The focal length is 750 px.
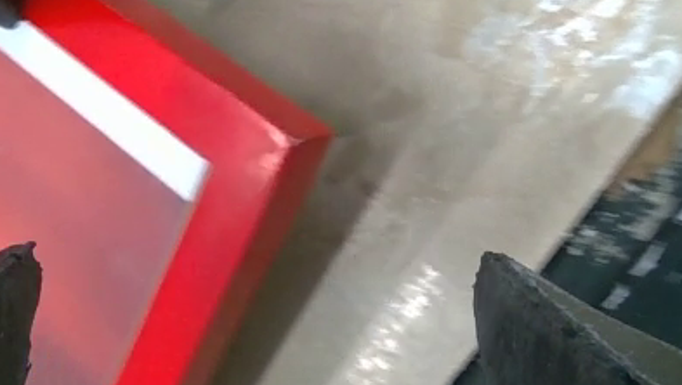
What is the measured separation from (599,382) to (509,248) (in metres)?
0.135

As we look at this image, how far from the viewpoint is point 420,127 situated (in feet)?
0.764

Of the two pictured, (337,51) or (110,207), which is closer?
(337,51)

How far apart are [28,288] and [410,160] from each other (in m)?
0.130

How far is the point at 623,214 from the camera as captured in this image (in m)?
0.214

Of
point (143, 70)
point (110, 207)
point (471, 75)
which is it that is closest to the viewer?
point (143, 70)

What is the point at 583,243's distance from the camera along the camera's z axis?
0.719 feet

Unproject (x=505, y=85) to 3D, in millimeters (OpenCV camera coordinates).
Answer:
(48, -32, 222)

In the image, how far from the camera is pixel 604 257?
21.7 cm

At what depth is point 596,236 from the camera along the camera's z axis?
218 millimetres

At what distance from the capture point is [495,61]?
0.729ft

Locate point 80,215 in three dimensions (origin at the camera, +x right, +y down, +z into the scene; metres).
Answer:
(-0.096, 0.008, 0.270)

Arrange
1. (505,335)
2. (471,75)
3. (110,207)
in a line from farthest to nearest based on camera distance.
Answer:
(110,207) > (471,75) > (505,335)

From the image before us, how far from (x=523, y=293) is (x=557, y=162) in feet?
0.344

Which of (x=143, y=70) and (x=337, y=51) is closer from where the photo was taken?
(x=143, y=70)

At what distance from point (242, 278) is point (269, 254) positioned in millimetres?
11

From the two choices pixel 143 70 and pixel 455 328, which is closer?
pixel 143 70

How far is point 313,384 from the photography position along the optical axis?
0.255 m

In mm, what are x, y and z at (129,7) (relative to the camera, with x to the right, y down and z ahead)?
(-61, -53, 208)

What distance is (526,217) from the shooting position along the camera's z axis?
0.223 m

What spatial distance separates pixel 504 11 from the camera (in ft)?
0.721

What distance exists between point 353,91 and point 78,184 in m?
0.108

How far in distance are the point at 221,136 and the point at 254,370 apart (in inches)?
4.05
